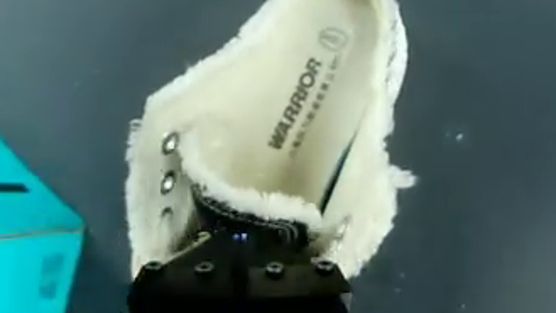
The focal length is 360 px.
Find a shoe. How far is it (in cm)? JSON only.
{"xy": [267, 136], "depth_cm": 17.5}
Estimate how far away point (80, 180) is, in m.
0.263
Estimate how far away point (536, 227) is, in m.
0.147
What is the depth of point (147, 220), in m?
0.139
